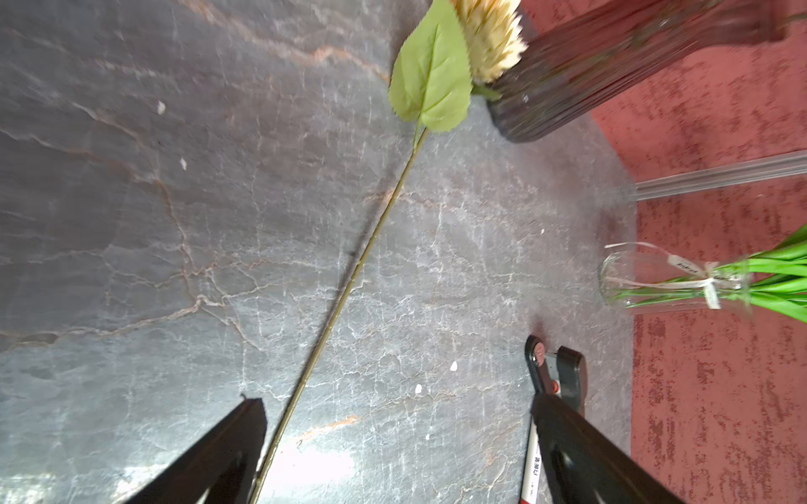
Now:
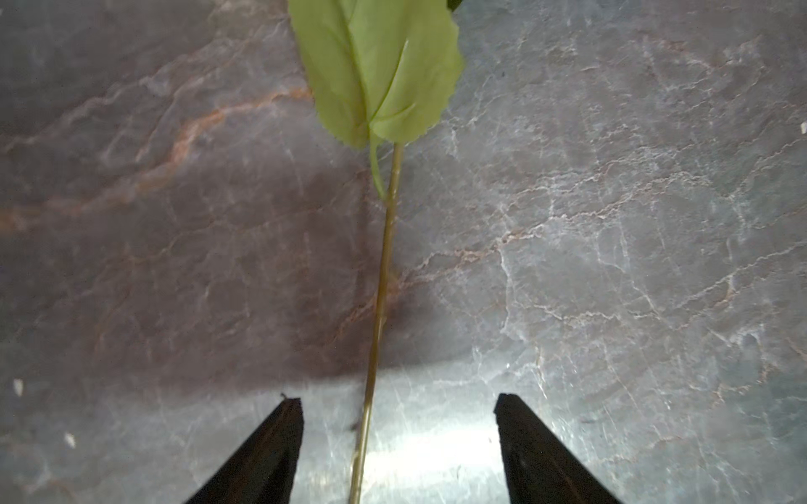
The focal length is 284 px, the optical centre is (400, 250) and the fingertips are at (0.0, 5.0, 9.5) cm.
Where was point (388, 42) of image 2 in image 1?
[442, 87]
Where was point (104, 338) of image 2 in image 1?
[234, 118]
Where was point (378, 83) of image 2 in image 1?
[430, 100]
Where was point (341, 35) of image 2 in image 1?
[424, 71]
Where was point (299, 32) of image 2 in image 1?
[402, 54]
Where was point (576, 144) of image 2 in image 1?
[477, 183]
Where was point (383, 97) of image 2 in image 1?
[431, 106]
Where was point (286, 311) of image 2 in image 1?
[342, 173]
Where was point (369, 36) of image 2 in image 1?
[436, 80]
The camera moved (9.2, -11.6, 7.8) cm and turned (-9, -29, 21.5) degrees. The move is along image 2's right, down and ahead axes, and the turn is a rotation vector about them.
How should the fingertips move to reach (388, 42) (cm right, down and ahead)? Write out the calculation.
Match in image 1: (442, 87)
Lens distortion: small
With the camera's turn undone = (442, 87) rotated by (9, 29, -21.5) degrees = (527, -54)
Shift in x = 527 - 388 = 139 px
Pixels from centre = 527 - 400 = 127 px
Depth = (focal length * move right - pixels from centre * move ahead) / shift = (284 * 9.2 - 127 * 7.8) / 139 = (2612.8 - 990.6) / 139 = 1622.2 / 139 = 11.7 cm
Right of the camera ~ -0.5 cm
Down from the camera ~ -8.0 cm
Offset = (right, down, depth) - fingertips = (-0.5, -8.0, 11.7) - (0.0, 5.0, 9.5) = (-0.5, -13.0, 2.2) cm
Would closing now pinch that exact spot? no
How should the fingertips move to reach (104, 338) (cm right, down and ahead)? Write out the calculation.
Match in image 1: (234, 118)
Lens distortion: small
With the camera's turn undone = (234, 118) rotated by (9, 29, -21.5) degrees = (347, 129)
Shift in x = 347 - 104 = 243 px
Pixels from centre = 347 - 400 = -53 px
Depth = (focal length * move right - pixels from centre * move ahead) / shift = (284 * 9.2 - (-53) * 7.8) / 243 = (2612.8 - (-413.4)) / 243 = 3026.2 / 243 = 12.5 cm
Right of the camera ~ -13.1 cm
Down from the camera ~ 3.6 cm
Offset = (right, down, depth) - fingertips = (-13.1, 3.6, 12.5) - (0.0, 5.0, 9.5) = (-13.1, -1.4, 3.0) cm
Would closing now pinch that exact spot? no
